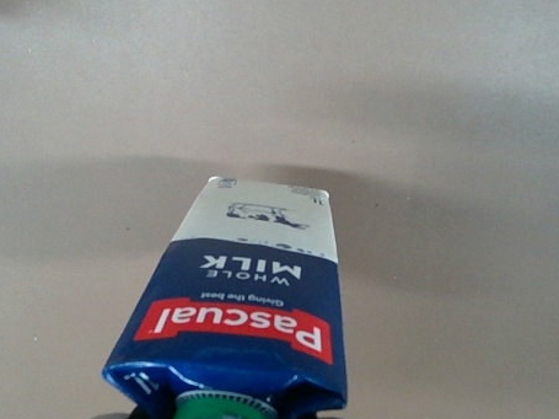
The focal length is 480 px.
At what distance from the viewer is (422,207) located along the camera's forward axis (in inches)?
15.99

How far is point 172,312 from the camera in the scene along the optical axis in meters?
0.135

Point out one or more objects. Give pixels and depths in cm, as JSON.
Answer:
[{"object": "carton", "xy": [245, 301], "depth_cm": 14.2}]

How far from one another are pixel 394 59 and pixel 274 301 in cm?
28.4

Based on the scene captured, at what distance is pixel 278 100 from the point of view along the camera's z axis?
1.251 feet

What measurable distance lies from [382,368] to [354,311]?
68 mm

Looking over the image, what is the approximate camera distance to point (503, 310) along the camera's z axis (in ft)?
1.423

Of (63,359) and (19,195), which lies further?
(63,359)

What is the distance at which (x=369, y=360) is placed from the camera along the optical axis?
0.450 m

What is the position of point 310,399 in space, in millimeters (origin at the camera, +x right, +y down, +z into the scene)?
(8, 49, 120)

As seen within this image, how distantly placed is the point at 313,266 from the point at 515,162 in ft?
0.966

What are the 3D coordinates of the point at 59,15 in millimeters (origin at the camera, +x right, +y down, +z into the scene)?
(-169, -148, 363)

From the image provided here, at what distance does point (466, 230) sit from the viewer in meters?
0.412

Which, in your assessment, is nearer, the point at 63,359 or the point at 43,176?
the point at 43,176

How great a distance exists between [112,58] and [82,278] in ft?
0.641

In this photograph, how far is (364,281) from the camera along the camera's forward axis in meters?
0.426

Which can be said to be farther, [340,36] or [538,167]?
[538,167]

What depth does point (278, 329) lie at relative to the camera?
0.131 m
